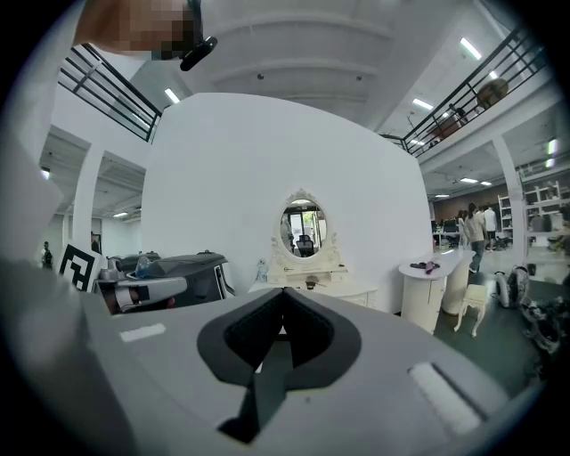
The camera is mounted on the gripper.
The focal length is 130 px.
Less than 0.88 m from the camera: is that where the point at x=240, y=129 is?
(1) Yes
(2) No
=> (2) No
Tell me the distance from the camera to the point at x=240, y=160.
(1) 1.39 m
(2) 0.59 m
(3) 0.39 m
(4) 0.90 m
=> (1) 1.39 m
Where along the depth axis is the point at x=215, y=212, counting from the camera?
(1) 1.37 m
(2) 1.92 m
=> (1) 1.37 m
Along the viewing direction, how far away is the point at x=284, y=240?
(1) 1.33 m
(2) 1.99 m
(3) 2.98 m
=> (1) 1.33 m
The point at x=235, y=118 is less than 3 m from camera, true?
(1) No
(2) Yes
=> (2) Yes
how far the point at x=240, y=129 from the point at x=235, y=118
(1) 0.81 m
(2) 0.23 m
(3) 0.43 m
=> (2) 0.23 m
dist the point at x=240, y=160 to the point at x=284, y=240?
(1) 1.01 m
(2) 0.46 m
=> (1) 1.01 m
The point at x=292, y=133 to the point at x=215, y=212, how far?
(1) 0.89 m
(2) 1.25 m
(3) 1.76 m
(4) 2.47 m
=> (2) 1.25 m
